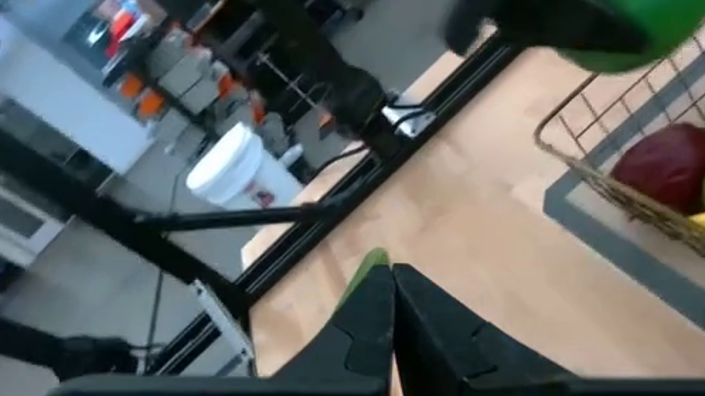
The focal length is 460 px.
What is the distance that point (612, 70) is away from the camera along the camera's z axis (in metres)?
0.285

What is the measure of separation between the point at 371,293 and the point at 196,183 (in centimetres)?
238.7

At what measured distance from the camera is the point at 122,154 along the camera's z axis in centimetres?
509.9

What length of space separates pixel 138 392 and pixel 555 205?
1.665 feet

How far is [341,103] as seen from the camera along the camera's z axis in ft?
2.131

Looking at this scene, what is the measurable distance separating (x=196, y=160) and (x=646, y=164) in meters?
2.610

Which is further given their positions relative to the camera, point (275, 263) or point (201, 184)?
point (201, 184)

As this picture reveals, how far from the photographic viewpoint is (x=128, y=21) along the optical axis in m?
2.766

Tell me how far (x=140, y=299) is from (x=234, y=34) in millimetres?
2294

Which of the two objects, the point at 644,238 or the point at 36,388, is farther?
the point at 36,388

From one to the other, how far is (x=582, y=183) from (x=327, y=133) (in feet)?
8.800

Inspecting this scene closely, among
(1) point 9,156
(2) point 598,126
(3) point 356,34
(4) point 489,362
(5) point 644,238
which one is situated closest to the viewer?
(4) point 489,362

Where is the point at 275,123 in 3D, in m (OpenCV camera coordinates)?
(-0.552, -0.529, 3.268)

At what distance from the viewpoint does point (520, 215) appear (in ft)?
1.671

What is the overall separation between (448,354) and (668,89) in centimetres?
54.2

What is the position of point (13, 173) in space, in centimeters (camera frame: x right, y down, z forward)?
(-43.0, -3.1, 56.8)

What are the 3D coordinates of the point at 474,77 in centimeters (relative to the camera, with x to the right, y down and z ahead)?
(18.9, -18.7, 71.3)

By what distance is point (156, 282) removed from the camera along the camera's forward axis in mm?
3514

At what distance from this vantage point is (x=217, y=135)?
266.8 cm

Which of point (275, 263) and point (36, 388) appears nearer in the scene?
point (275, 263)

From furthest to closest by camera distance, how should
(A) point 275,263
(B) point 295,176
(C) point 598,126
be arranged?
(B) point 295,176 → (A) point 275,263 → (C) point 598,126

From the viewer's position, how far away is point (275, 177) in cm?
245.0

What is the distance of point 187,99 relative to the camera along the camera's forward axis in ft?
8.373
